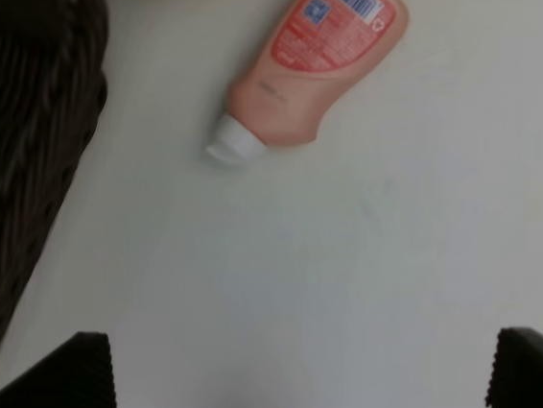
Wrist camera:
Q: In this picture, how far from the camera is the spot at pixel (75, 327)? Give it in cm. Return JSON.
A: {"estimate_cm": 32.0}
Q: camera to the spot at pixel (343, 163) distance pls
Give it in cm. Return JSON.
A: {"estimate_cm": 31.3}
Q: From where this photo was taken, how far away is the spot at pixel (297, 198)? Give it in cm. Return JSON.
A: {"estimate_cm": 31.5}
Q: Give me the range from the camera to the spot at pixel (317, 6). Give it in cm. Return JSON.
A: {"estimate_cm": 28.1}
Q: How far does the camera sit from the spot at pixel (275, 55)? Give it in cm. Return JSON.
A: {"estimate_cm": 28.2}
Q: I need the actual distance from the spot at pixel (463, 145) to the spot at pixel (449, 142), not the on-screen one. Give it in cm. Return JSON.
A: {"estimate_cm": 0.8}
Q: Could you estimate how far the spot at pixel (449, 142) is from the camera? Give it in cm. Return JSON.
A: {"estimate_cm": 31.2}
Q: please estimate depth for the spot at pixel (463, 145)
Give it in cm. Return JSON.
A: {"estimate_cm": 31.2}
